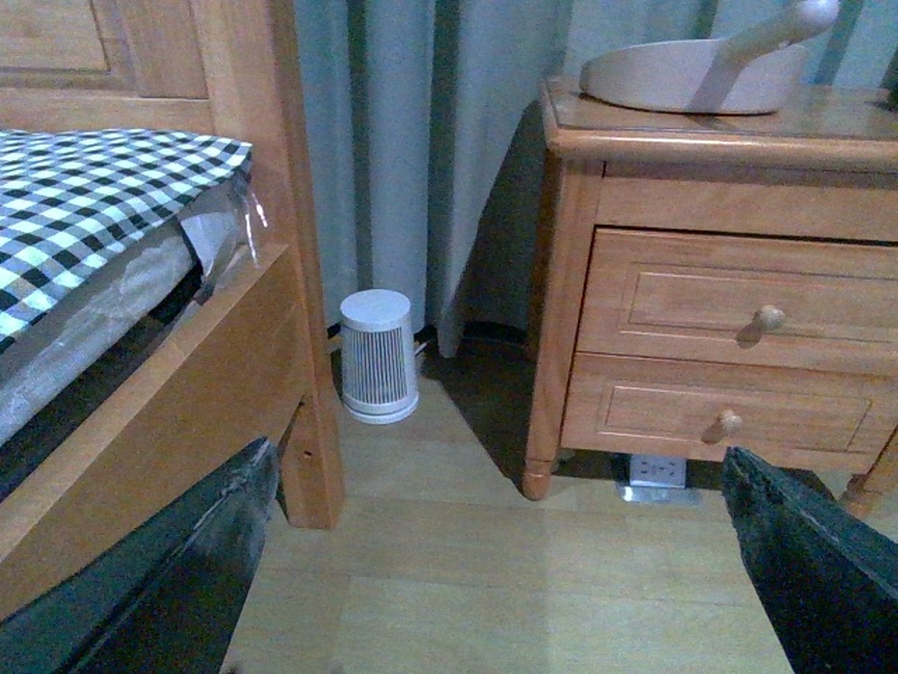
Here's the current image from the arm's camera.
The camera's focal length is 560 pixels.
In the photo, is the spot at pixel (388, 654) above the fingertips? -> No.
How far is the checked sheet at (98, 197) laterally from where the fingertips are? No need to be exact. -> Roughly 210 mm to the left.
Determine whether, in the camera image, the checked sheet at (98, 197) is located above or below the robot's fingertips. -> The checked sheet at (98, 197) appears above the robot's fingertips in the camera image.
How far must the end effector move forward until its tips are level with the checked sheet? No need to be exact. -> That'd be 243 mm.
